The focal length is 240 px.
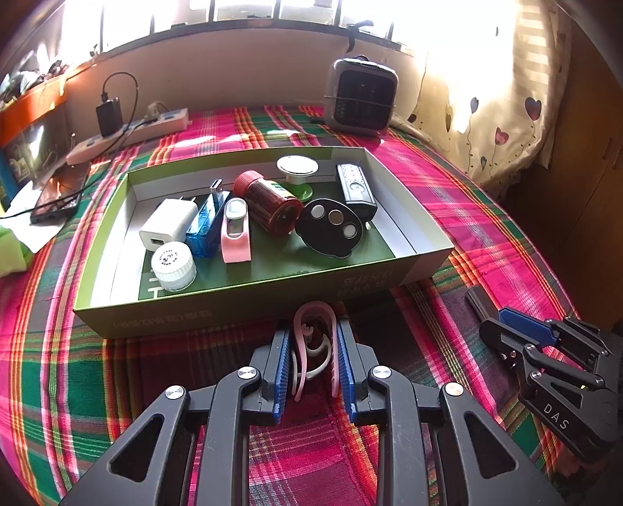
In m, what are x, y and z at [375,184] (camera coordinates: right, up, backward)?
(0.064, 0.080, -0.224)

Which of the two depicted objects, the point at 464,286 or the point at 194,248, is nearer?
the point at 194,248

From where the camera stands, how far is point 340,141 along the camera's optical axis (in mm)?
322

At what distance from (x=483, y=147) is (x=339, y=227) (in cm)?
54.4

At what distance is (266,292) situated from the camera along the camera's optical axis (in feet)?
0.37

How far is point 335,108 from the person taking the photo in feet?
1.06

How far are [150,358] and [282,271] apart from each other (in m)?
0.10

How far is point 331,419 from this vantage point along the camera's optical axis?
0.339ft

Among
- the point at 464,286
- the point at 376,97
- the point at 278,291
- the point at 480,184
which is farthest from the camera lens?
the point at 480,184

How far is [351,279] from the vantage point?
0.13 meters

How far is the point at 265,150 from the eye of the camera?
200 mm

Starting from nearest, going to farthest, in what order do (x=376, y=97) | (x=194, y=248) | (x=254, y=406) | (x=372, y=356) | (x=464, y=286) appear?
(x=254, y=406)
(x=372, y=356)
(x=194, y=248)
(x=464, y=286)
(x=376, y=97)

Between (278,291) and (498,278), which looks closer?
(278,291)

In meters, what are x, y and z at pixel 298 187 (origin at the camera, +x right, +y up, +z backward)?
(-0.010, 0.066, -0.200)

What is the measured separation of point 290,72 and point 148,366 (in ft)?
1.87

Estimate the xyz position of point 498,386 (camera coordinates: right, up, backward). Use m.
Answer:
(0.135, -0.087, -0.116)

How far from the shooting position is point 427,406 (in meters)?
0.06

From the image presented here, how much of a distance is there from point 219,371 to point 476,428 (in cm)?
11.8

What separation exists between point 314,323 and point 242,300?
0.04m

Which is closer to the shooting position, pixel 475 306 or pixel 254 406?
pixel 254 406

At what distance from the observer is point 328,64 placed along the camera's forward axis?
1.332 feet

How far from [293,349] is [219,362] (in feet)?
0.14

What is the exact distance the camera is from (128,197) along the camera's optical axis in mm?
165
